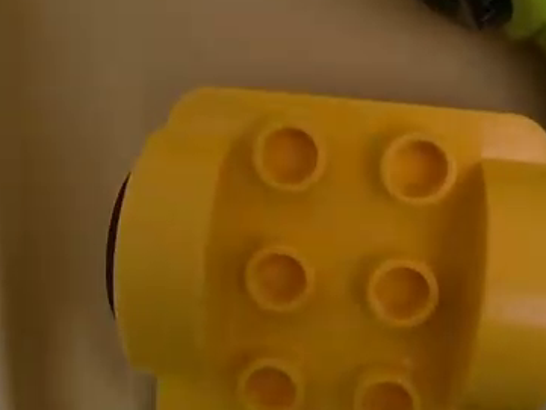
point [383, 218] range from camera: 7 centimetres
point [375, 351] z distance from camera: 7 centimetres
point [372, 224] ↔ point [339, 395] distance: 2 centimetres
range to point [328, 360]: 7 centimetres
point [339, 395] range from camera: 7 centimetres
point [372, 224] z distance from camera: 7 centimetres
